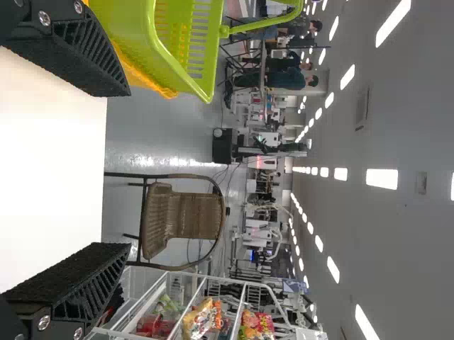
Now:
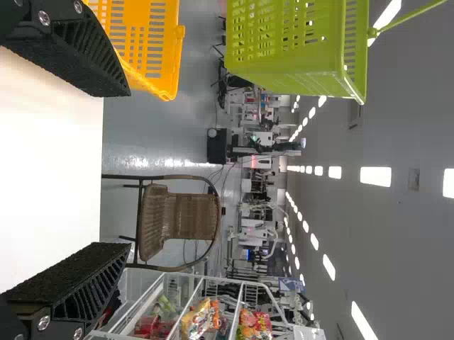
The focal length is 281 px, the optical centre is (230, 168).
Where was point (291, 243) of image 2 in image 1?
[296, 244]
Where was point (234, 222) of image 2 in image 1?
[238, 222]
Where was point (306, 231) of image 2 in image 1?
[311, 232]
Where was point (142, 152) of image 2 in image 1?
[147, 151]
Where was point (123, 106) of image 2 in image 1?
[129, 105]
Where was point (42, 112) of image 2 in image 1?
[45, 110]
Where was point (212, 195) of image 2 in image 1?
[216, 195]
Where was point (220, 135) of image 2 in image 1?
[226, 135]
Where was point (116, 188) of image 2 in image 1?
[121, 186]
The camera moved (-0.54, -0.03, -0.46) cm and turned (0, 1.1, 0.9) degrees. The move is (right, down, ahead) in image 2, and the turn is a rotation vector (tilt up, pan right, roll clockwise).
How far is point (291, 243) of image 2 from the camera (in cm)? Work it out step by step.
Same point in image 1: (296, 244)
Lens distortion: small
With the camera's turn undone = (296, 244) rotated by (0, -1.1, -0.9) degrees = (292, 243)
Shift in x = 292 − 291 = 1 px, too small to triangulate
Depth ≈ 898.1 cm
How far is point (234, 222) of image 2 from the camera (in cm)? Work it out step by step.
Same point in image 1: (238, 222)
Lens distortion: small
With the camera's turn undone = (238, 222) rotated by (0, -1.1, -0.9) degrees = (233, 222)
Shift in x = 233 − 234 = -1 px, too small to triangulate
Depth ≈ 837.9 cm
